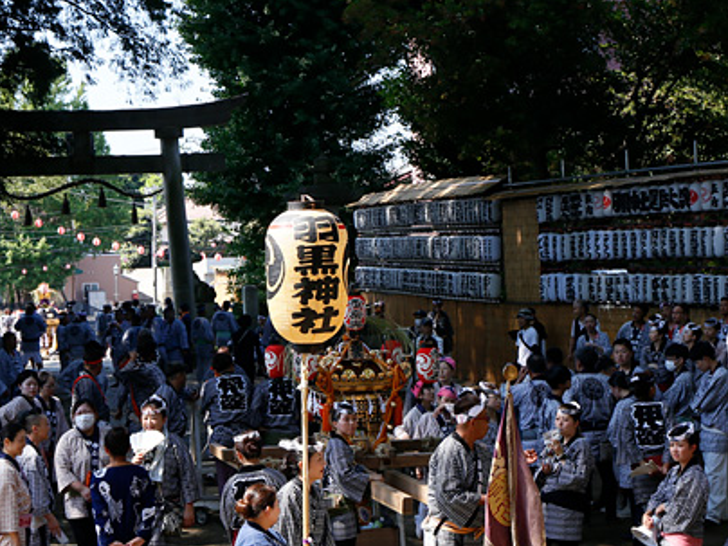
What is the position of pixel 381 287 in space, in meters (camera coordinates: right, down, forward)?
(0.42, 0.35, 28.02)

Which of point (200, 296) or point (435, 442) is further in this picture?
point (200, 296)

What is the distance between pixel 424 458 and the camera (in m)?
10.3

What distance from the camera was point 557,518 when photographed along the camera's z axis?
30.7 ft

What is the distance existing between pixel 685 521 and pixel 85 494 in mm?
4790

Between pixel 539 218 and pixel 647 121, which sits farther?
pixel 647 121

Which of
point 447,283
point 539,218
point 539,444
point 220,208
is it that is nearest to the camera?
point 539,444

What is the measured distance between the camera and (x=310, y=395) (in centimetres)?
1157

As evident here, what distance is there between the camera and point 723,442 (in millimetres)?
11763

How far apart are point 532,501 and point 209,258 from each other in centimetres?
5977

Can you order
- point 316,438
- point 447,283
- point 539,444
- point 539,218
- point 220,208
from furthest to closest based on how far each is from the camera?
point 220,208
point 447,283
point 539,218
point 539,444
point 316,438

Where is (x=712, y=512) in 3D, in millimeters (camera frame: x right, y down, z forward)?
(3675, 2526, 12022)

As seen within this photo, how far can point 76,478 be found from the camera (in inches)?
379

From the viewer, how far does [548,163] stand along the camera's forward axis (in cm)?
2705

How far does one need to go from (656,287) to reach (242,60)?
15.9 m

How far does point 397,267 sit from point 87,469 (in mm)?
17330

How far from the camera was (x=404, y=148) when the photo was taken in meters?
30.3

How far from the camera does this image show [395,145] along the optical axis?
30634 mm

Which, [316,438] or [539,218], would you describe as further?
[539,218]

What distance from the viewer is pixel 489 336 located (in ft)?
71.5

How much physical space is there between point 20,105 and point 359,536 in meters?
31.2

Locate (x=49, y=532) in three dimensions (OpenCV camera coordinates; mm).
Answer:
(-2722, 2246, 9815)

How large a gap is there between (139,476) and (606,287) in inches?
457
